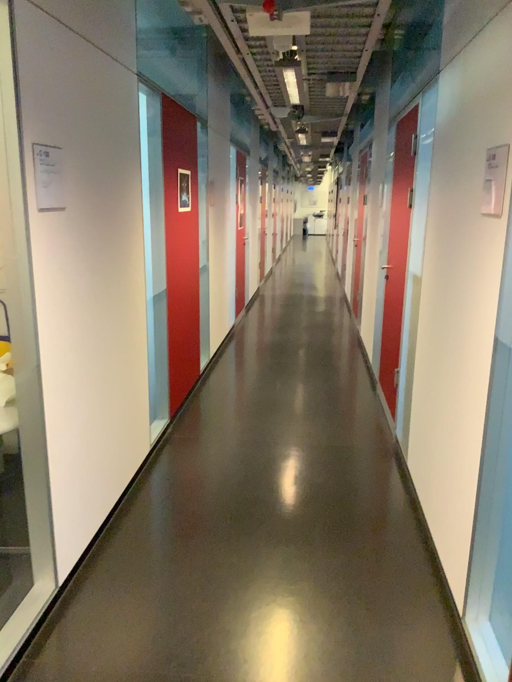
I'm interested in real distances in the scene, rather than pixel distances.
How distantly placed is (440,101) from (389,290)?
1846 millimetres

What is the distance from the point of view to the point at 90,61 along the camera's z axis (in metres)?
2.30

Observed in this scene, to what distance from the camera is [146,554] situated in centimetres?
251

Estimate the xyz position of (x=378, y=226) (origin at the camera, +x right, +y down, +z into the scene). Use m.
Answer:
(0.99, -0.85, 4.53)

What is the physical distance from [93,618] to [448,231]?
6.82 ft

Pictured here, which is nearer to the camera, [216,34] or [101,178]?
[101,178]

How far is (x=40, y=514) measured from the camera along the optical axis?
2.11 metres

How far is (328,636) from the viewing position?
206cm

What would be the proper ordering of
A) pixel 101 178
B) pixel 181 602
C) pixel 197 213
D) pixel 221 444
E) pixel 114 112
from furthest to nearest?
pixel 197 213 > pixel 221 444 > pixel 114 112 > pixel 101 178 > pixel 181 602

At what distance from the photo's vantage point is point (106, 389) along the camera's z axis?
263 centimetres

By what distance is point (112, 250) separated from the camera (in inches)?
103

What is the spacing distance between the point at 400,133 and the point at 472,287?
7.77 ft

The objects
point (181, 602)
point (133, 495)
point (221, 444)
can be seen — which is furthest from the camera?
point (221, 444)

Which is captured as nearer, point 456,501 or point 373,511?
point 456,501

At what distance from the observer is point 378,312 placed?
4.53m

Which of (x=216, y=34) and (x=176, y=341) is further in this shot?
(x=176, y=341)

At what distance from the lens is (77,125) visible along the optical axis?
218 centimetres

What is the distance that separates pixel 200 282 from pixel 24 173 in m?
2.84

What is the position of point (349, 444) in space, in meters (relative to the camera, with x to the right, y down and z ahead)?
(0.61, 0.72, 3.69)

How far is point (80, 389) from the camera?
7.54ft

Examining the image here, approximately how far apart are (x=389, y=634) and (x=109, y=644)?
39.6 inches

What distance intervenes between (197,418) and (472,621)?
8.17 feet

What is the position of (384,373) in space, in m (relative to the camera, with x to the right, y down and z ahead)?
(1.01, 0.31, 4.43)
